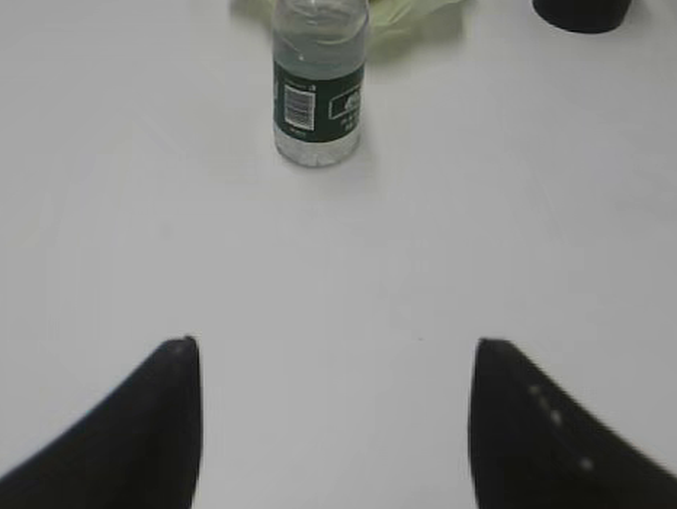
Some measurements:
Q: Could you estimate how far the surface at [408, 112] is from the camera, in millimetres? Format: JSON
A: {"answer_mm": 507}
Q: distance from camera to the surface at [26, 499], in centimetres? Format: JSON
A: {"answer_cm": 7.4}
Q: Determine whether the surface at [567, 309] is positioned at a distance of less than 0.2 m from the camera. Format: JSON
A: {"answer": false}
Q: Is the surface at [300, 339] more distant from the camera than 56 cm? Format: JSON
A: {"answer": false}
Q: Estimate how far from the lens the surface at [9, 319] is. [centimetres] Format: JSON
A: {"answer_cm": 38.4}
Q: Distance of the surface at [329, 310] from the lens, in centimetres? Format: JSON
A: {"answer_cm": 39.7}
